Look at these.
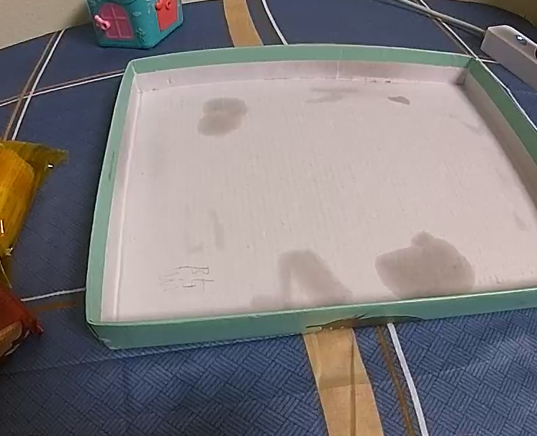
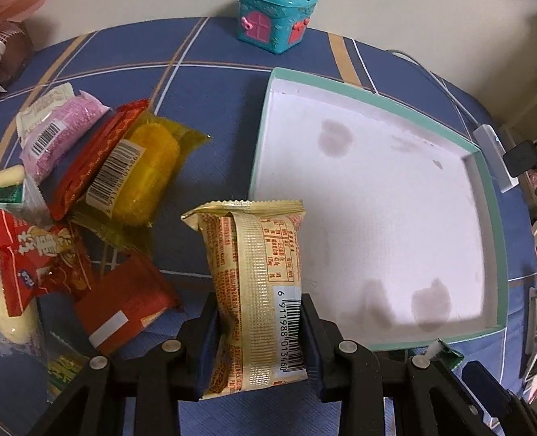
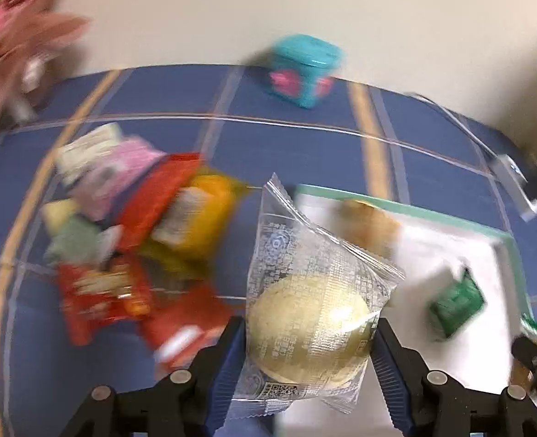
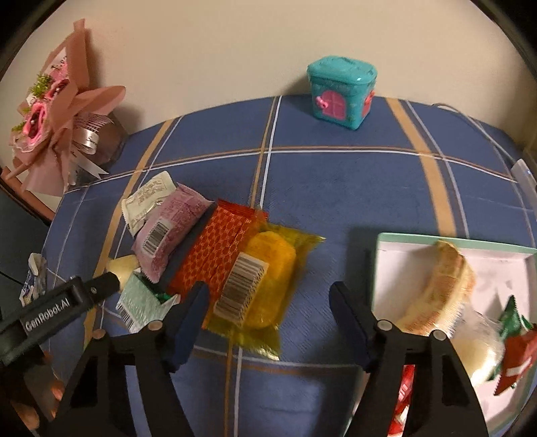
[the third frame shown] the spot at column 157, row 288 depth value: 23.3 centimetres
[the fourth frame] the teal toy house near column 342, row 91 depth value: 19.2 centimetres
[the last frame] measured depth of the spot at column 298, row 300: 16.4 centimetres
